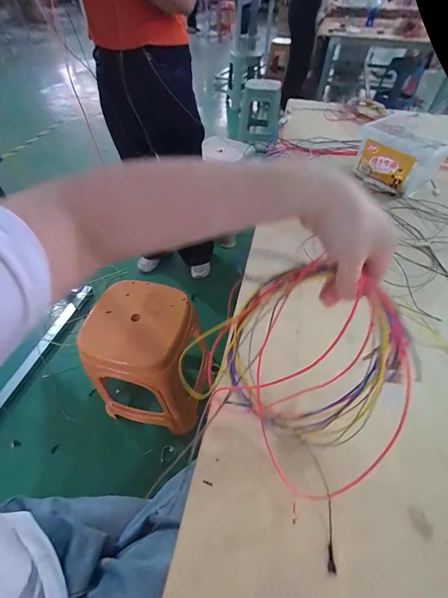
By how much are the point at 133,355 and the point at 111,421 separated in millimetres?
507

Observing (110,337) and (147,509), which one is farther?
(110,337)

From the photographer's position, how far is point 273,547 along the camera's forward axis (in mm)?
293

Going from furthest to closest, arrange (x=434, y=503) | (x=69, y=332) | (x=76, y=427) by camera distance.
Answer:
(x=69, y=332) → (x=76, y=427) → (x=434, y=503)

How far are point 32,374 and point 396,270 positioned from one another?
4.238 ft

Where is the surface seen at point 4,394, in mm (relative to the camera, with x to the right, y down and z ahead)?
(-826, 360, 1020)

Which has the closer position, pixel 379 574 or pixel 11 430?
pixel 379 574

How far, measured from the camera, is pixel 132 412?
2.947 feet

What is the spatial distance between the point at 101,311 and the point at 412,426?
737 mm

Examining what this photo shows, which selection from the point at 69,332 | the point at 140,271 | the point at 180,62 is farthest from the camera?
the point at 140,271

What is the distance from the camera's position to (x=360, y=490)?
326 millimetres

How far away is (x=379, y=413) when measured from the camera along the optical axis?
32.0cm

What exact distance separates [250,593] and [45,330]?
1237 mm

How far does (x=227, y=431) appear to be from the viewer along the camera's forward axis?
35.5 cm

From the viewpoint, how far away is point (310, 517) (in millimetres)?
307

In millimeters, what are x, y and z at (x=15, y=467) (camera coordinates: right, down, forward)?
(-693, 559, 903)

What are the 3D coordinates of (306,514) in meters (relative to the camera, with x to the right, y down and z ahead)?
(0.094, 0.244, 0.308)

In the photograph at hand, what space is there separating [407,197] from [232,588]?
0.86 meters

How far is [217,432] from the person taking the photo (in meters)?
0.35

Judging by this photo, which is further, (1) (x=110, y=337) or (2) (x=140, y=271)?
(2) (x=140, y=271)

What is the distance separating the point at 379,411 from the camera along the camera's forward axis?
320 millimetres

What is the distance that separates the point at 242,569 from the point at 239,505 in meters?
0.05

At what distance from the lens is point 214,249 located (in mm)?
1453
